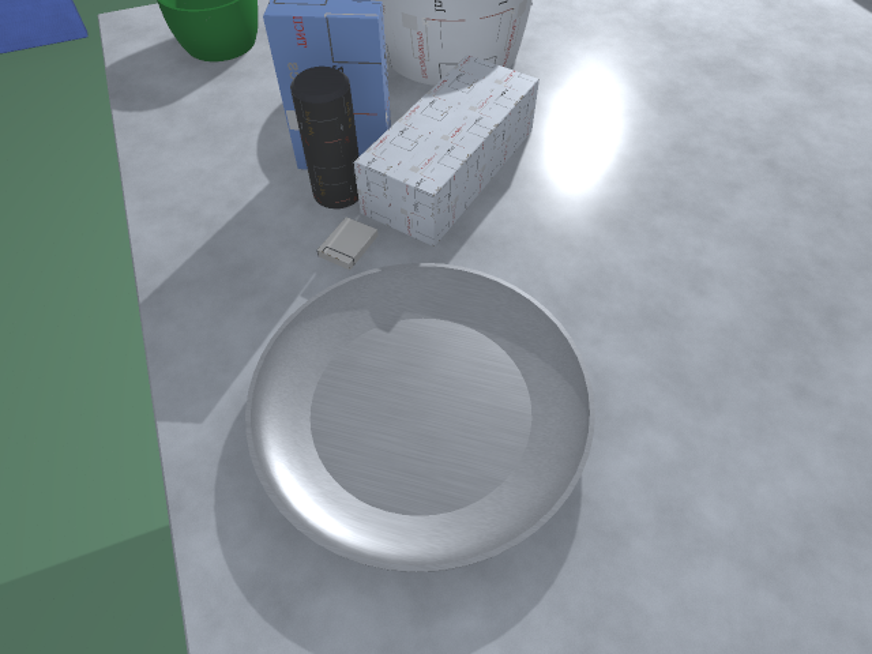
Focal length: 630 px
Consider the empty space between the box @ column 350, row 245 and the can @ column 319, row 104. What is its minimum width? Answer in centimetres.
Around 1.9 cm.
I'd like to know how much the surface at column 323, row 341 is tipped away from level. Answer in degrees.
Around 18 degrees.
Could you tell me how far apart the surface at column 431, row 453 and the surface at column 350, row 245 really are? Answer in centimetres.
Around 22.7 cm.
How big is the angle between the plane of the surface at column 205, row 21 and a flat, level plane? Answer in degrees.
Around 88 degrees.
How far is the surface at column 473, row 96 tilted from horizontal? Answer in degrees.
Around 0 degrees.
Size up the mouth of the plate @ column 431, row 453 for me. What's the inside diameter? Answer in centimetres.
Around 26.5 cm.
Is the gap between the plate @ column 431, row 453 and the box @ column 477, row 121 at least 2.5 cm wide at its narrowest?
Yep.
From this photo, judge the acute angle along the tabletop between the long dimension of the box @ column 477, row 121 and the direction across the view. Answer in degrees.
Around 58 degrees.
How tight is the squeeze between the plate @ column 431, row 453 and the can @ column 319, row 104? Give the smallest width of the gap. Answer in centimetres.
Around 11.1 cm.
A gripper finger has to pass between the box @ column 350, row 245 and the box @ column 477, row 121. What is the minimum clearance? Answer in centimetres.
Around 1.7 cm.
